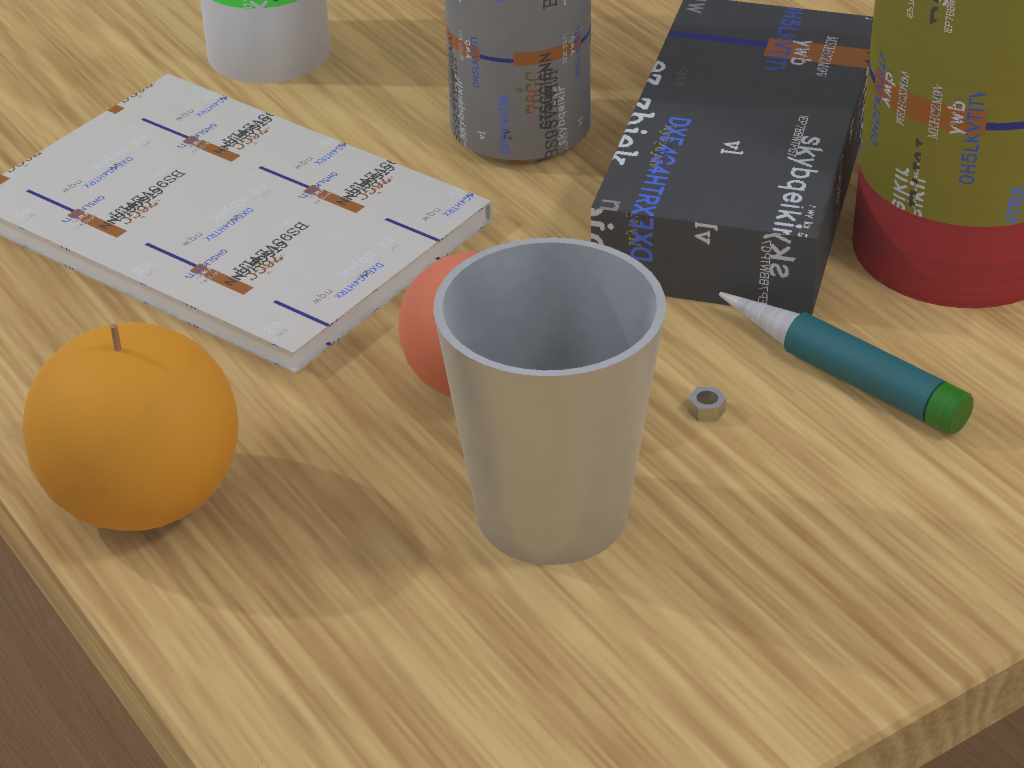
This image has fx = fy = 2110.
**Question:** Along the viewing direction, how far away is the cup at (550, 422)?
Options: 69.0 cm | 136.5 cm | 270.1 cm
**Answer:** 69.0 cm

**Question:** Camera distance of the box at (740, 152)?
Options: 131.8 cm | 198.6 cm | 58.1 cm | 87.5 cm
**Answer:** 87.5 cm

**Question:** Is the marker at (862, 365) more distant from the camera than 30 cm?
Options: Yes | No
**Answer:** Yes

